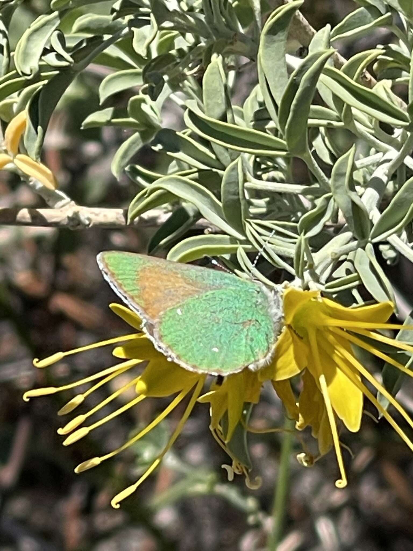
Range to the yellow flower petal seen at (341, 388)? I need it in mm. No need to be exact.
99 millimeters
will need to grip the yellow flower seen at (150, 387), how wide is it
I need it in mm. No need to be exact.
19 millimeters
